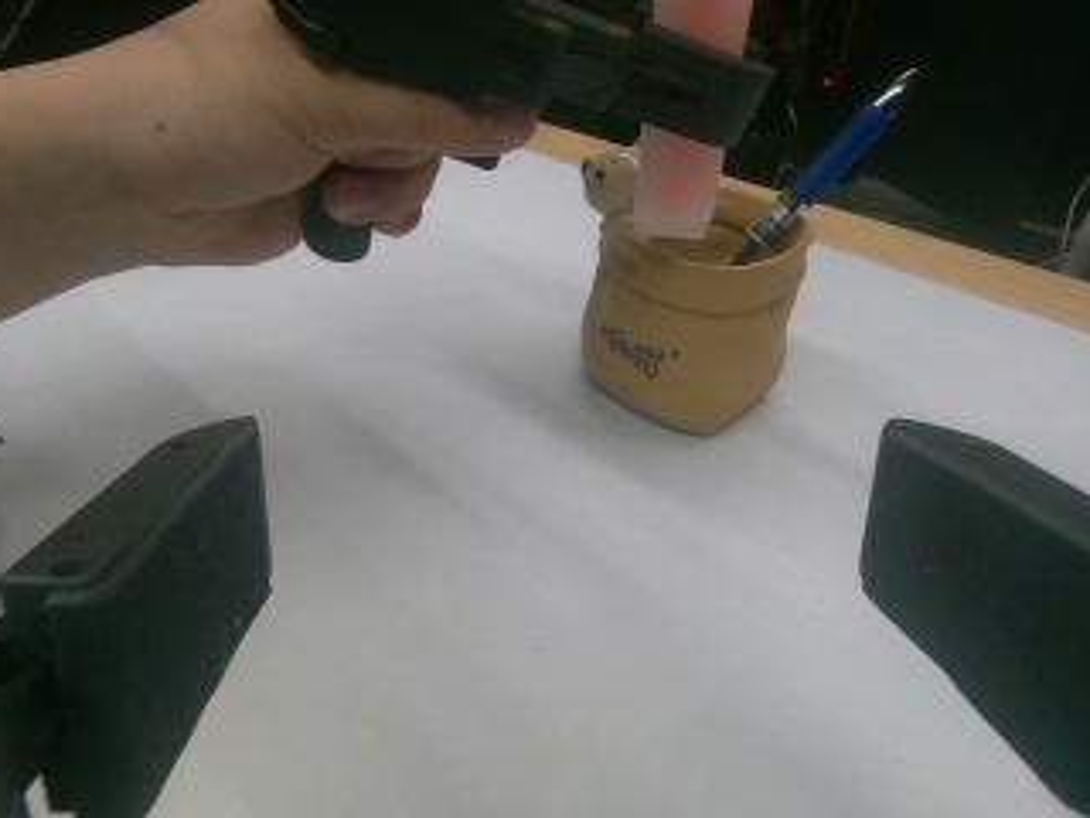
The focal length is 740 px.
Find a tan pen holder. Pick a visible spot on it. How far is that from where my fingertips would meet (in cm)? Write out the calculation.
Where the fingertips would meet: pixel (543, 451), depth ≈ 11.2 cm
Tan pen holder: pixel (686, 315), depth ≈ 26.7 cm
Forward = object depth - fingertip depth = 26.7 - 11.2 = 15.5 cm
Right of the fingertips ≈ 6.4 cm
Down from the fingertips ≈ -4.0 cm
Distance = sqrt(forward^2 + right^2 + down^2) = sqrt(15.5^2 + 6.4^2 + (-4.0)^2) = 17.2 cm
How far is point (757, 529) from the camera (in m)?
0.260
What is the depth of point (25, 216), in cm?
20.8
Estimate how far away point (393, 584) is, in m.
0.248
